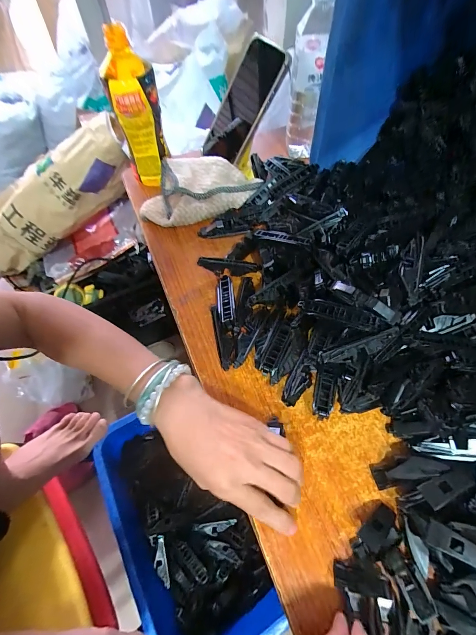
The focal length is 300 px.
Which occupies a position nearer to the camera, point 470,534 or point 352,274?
point 470,534

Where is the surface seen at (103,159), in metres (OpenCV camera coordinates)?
(-0.289, -0.339, 0.641)

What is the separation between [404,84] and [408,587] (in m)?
0.654

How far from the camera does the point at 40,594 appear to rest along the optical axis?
40.4cm

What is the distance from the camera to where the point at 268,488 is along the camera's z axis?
0.758 ft

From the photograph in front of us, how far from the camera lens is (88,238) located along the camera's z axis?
89.5 centimetres

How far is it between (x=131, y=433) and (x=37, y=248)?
20.87 inches

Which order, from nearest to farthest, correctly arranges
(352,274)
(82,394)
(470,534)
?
(470,534), (352,274), (82,394)

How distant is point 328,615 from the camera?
0.226 metres

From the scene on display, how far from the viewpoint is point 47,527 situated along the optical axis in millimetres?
455

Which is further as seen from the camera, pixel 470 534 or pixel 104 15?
pixel 104 15

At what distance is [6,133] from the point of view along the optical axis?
3.325 ft

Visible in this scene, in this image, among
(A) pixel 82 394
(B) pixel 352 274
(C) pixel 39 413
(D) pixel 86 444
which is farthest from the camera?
(A) pixel 82 394

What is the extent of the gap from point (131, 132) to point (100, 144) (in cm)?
27.2

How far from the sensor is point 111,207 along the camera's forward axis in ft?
3.046

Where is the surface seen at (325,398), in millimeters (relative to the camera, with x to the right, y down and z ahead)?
(87, 80, 298)

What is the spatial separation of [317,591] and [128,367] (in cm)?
24.6

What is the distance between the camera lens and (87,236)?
2.936 ft

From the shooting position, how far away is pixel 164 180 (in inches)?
19.05

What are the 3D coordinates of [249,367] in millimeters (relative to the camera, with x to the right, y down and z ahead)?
(13, 56, 335)

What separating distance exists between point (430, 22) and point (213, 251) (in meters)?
0.445

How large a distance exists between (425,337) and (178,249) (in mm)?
325

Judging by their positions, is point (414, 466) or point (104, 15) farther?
point (104, 15)
